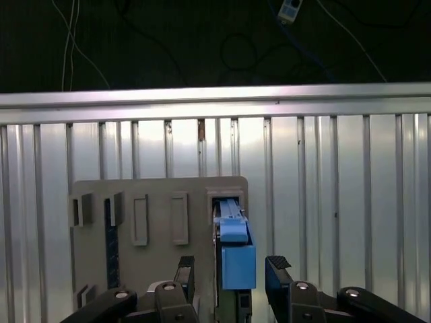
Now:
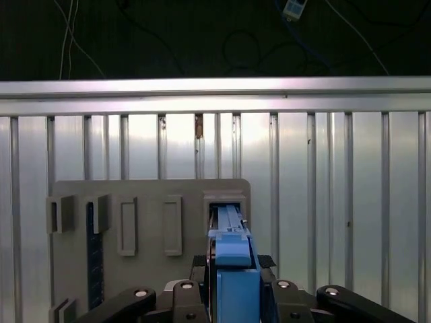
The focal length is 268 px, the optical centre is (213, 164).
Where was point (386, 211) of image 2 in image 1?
[368, 203]
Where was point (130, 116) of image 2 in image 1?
[140, 122]
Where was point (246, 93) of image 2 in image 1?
[243, 100]
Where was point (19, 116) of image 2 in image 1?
[41, 123]
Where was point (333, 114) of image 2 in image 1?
[319, 117]
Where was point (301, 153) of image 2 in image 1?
[292, 153]
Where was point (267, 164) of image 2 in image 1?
[262, 163]
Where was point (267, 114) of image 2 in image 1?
[262, 118]
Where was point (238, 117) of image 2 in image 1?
[236, 121]
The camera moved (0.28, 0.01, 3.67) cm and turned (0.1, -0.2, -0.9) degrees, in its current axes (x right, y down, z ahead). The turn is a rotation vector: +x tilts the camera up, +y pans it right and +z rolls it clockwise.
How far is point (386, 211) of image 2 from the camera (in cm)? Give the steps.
In image 1: (368, 203)
Lens distortion: small
Without the rotation = (368, 203) rotated by (-0.1, 0.2, 0.9) degrees = (369, 206)
Parallax in x = 369 - 386 = -17 px
Pixels from centre = 369 - 213 = 156 px
Depth = (focal length · move right - pixels from centre · move ahead) / parallax = (268 · 0.28 - 156 · 3.67) / (-17) = (75.04 - 572.52) / (-17) = -497.48 / (-17) = 29.3 cm
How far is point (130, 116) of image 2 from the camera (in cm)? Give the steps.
In image 1: (140, 122)
Lens distortion: small
Without the rotation = (140, 122) rotated by (-0.1, 0.2, 0.9) degrees = (142, 121)
Parallax in x = 142 - 130 = 12 px
Pixels from centre = 142 - 213 = -71 px
Depth = (focal length · move right - pixels from centre · move ahead) / parallax = (268 · 0.28 - (-71) · 3.67) / 12 = (75.04 - (-260.57)) / 12 = 335.61 / 12 = 28.0 cm
